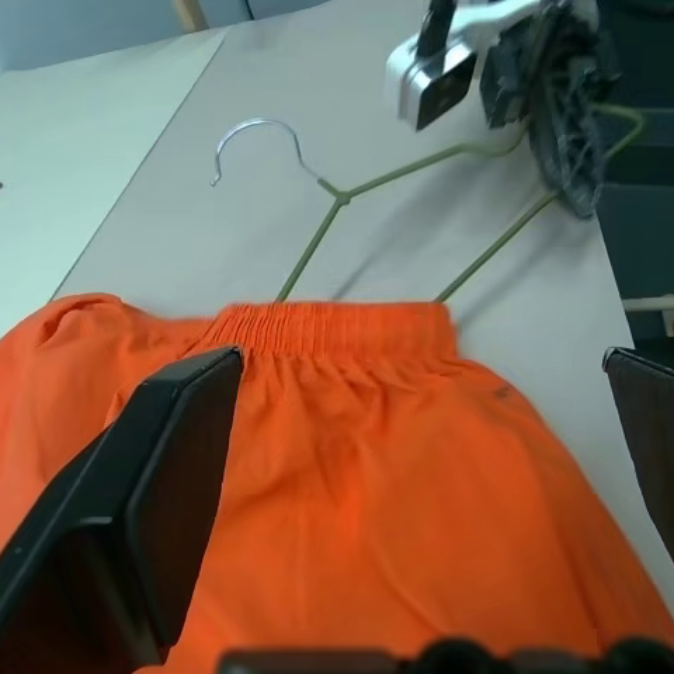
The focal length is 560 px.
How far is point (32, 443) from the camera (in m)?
0.28
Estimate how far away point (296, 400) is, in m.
0.27
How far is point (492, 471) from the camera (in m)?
0.22
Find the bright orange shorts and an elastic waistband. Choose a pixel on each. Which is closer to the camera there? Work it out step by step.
Bright orange shorts: at (405, 506), depth ≈ 22.4 cm
Elastic waistband: at (289, 329), depth ≈ 29.8 cm
Compare the depths: 22.4 < 29.8
Answer: bright orange shorts
